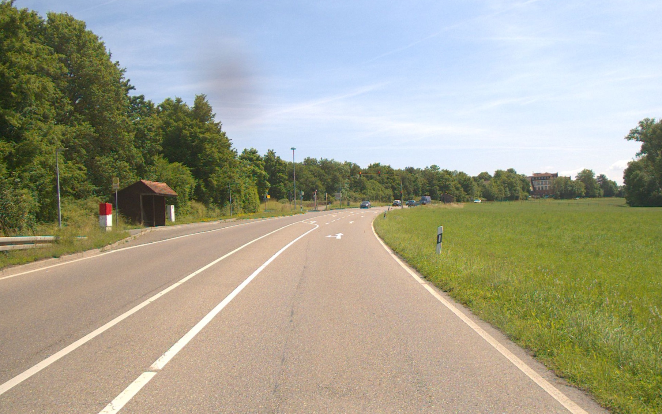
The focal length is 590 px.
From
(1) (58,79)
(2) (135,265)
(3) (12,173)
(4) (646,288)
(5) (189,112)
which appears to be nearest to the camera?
(4) (646,288)

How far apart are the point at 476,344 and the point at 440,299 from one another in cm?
304

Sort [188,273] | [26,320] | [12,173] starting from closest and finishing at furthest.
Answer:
[26,320], [188,273], [12,173]

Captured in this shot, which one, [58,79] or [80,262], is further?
[58,79]

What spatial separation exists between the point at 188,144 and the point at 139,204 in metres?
21.9

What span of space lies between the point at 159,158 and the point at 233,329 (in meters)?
47.9

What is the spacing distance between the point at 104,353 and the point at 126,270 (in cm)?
791

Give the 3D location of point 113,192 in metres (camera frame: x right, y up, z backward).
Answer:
(-14.91, 0.93, -40.53)

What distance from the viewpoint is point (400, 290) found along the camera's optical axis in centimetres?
1066

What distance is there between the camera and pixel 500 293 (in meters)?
9.04

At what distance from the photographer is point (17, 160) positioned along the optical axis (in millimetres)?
26879

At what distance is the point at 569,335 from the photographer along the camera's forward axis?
21.0 feet

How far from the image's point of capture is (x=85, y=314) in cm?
813

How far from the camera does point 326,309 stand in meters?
8.56

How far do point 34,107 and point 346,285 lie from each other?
2677cm

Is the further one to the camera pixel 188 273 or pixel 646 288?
pixel 188 273

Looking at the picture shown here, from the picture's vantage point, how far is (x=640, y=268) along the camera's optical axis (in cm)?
1232

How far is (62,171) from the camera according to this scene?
3070 cm

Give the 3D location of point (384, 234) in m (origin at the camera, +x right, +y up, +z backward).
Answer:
(2.44, -1.17, -26.99)

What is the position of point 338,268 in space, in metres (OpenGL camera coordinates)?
(0.18, -1.41, -14.32)

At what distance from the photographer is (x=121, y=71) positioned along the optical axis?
136ft

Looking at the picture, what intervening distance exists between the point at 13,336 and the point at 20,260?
7.66 metres

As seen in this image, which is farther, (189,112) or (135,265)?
(189,112)
